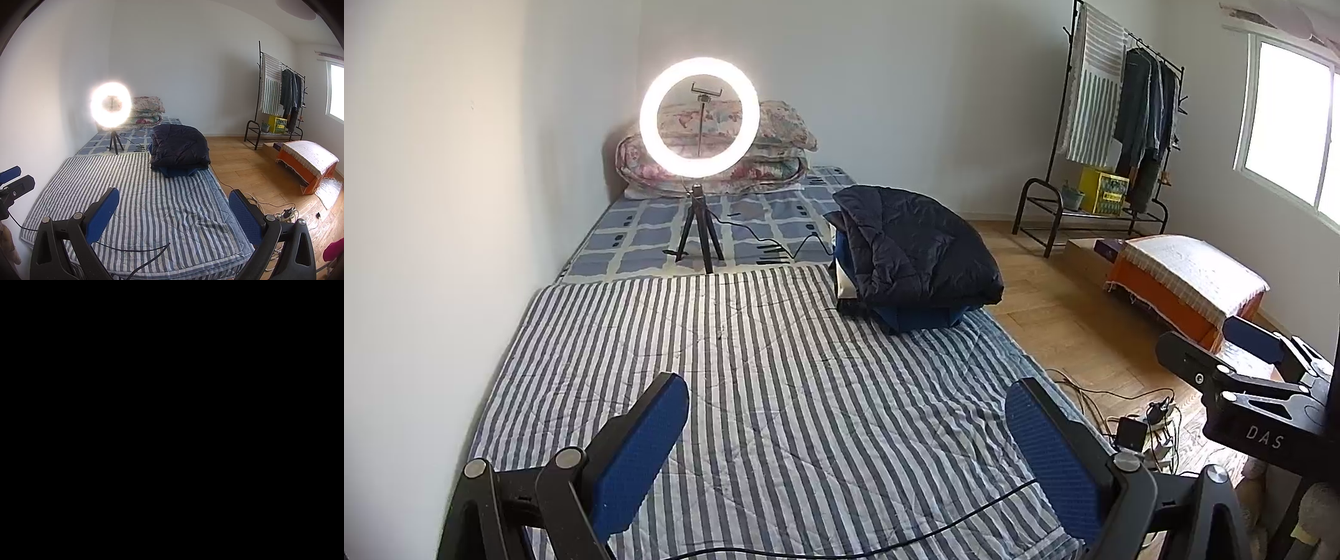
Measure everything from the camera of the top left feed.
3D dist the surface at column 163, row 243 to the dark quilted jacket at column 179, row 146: 45cm
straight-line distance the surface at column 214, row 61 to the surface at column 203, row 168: 176cm
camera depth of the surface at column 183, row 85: 173cm
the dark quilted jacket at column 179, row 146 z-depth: 66cm
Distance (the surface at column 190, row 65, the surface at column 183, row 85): 33cm
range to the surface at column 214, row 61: 159cm
